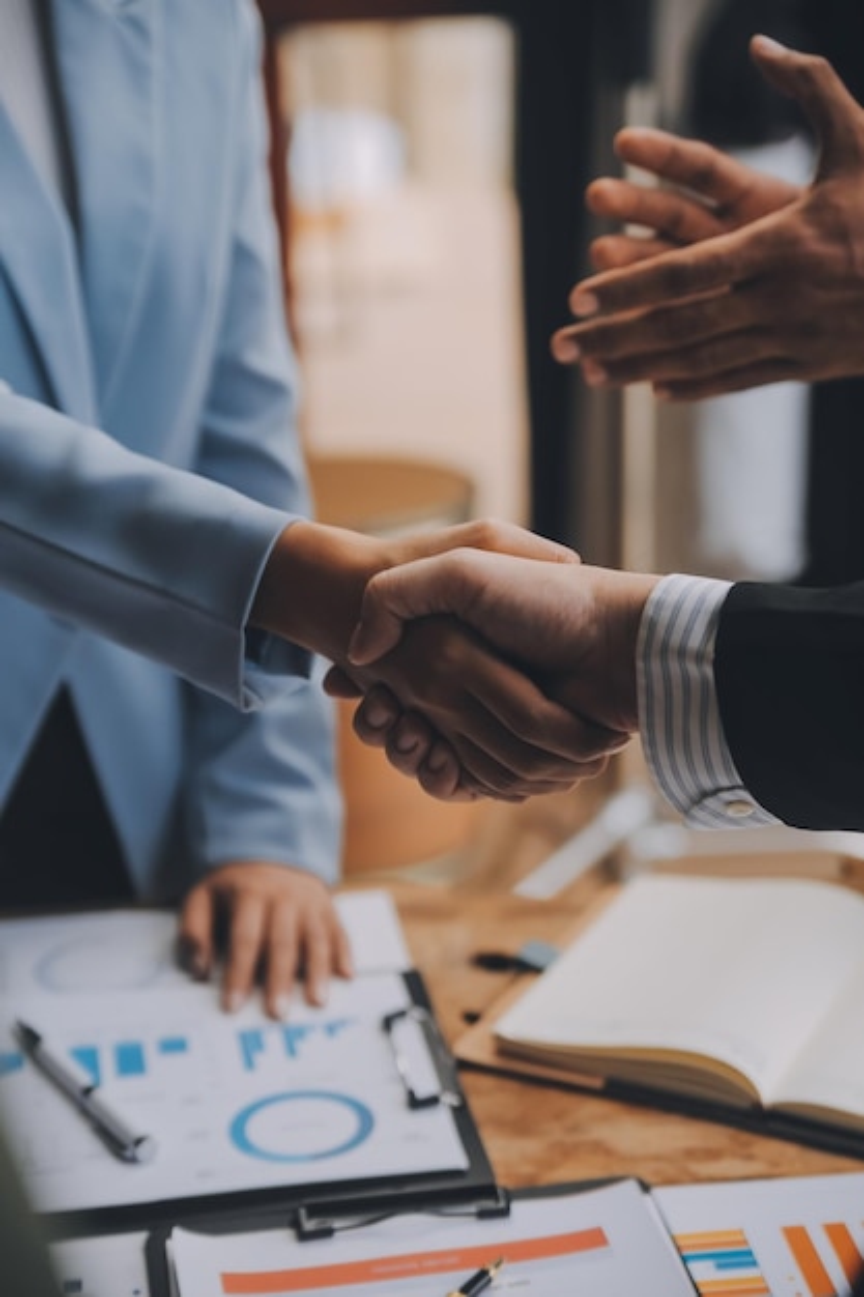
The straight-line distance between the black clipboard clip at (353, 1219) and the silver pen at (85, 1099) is 17.8 cm.
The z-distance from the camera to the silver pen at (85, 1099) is 140.6 cm.
